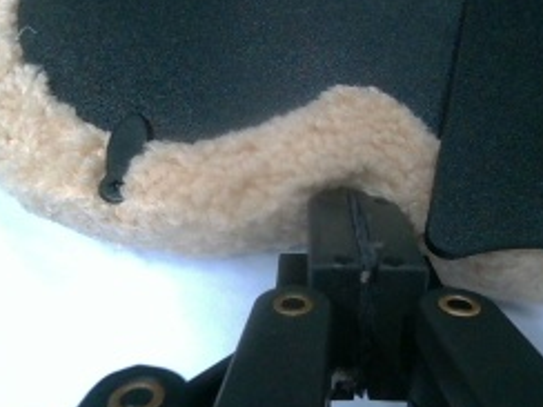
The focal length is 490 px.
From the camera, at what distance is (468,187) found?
85 mm

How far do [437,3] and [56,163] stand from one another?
8.8 centimetres

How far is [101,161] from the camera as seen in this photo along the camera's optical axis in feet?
0.33

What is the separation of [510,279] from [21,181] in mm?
100

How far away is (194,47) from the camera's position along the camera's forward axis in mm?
105

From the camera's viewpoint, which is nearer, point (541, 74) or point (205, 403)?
point (205, 403)

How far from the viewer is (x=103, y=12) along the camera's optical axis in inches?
4.43

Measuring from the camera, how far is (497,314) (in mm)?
68

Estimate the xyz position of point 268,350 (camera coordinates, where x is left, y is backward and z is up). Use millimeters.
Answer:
(0, -62, -19)

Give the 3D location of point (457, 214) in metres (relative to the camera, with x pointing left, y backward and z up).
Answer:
(-0.033, -0.083, -0.002)

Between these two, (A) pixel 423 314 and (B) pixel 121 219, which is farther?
(B) pixel 121 219

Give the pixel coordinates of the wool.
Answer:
(219, 192)

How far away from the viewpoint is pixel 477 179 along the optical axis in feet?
0.28

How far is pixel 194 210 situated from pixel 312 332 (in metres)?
0.04

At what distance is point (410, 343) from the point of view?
7.6 centimetres

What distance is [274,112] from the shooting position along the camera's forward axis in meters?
0.10

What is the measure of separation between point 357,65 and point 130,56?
4.9cm

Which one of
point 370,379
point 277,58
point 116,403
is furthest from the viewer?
point 277,58
